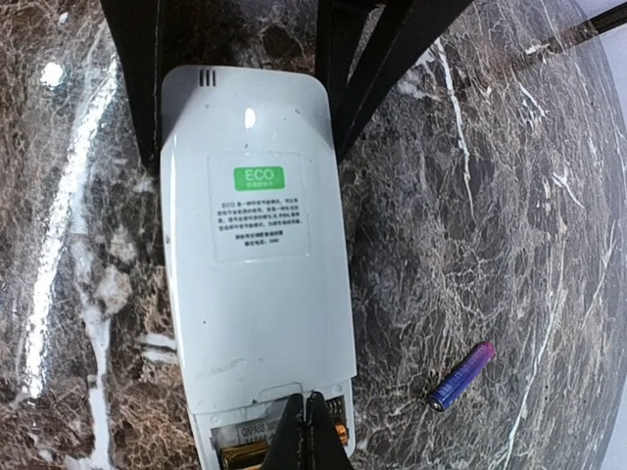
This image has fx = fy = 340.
How far off is the purple cylindrical battery located at <456, 382> from the hand's fingertips?
a) 0.050m
b) 0.083m
b)
